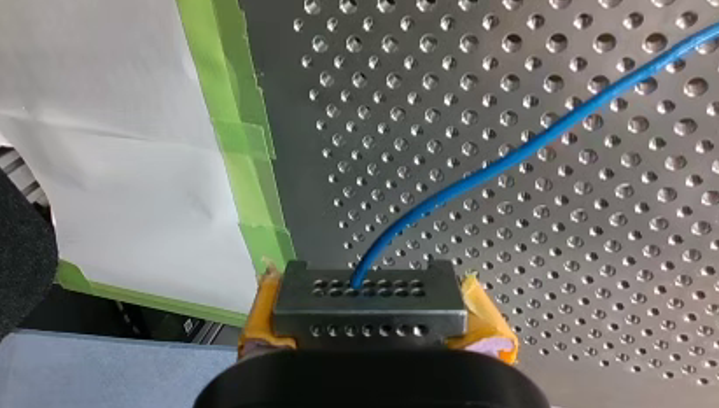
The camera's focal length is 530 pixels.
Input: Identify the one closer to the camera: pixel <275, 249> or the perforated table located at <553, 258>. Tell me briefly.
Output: Closer: the perforated table located at <553, 258>
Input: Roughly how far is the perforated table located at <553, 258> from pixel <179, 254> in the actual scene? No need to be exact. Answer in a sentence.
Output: It comes to 321 mm.
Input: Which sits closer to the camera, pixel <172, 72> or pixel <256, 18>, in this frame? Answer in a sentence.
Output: It looks like pixel <256, 18> is nearer.
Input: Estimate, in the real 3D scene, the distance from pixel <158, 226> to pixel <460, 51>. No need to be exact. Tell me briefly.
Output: Straight line: 315 mm.
